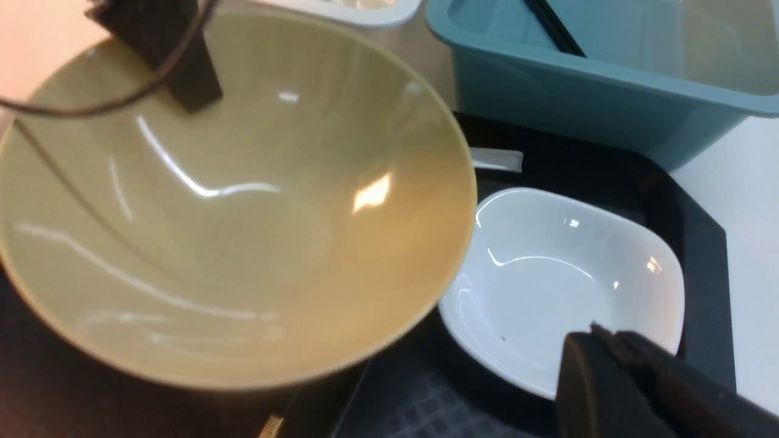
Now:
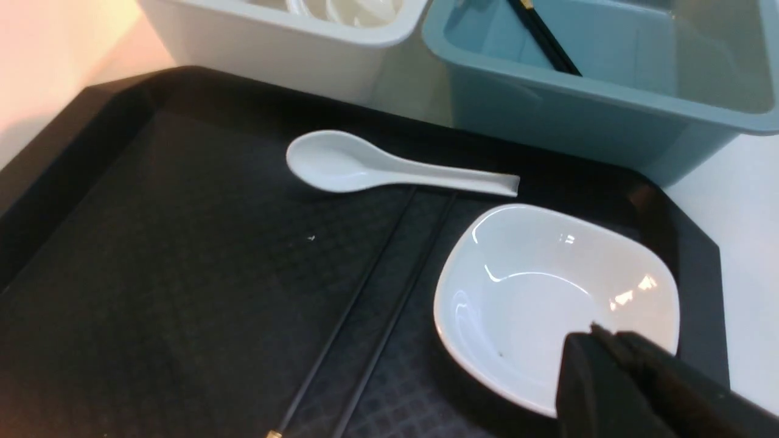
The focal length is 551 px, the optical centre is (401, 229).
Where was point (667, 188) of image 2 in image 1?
[673, 172]
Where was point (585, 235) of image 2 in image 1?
[589, 220]
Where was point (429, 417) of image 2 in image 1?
[431, 400]
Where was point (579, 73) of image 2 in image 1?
[584, 54]
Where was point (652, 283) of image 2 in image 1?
[657, 268]
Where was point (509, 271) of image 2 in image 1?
[512, 255]
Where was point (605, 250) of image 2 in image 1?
[610, 235]
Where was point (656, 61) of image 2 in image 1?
[664, 43]
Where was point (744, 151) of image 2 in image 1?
[751, 134]
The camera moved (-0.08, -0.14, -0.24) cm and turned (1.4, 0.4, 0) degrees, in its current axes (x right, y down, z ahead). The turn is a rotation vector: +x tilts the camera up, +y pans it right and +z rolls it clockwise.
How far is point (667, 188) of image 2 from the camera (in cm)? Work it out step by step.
Same point in image 1: (673, 172)
Lens distortion: small
With the camera's turn undone = (673, 172) rotated by (-1.4, -0.4, 0) degrees = (668, 186)
Disparity in y = 186 − 188 = -2 px, too small to triangulate
Depth ≈ 41.7 cm
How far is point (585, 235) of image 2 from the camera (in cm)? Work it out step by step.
Same point in image 1: (589, 220)
Lens distortion: small
With the camera's turn undone = (589, 220) rotated by (-1.4, -0.4, 0) degrees = (585, 233)
Disparity in y = 233 − 235 = -2 px, too small to triangulate
Depth ≈ 34.8 cm
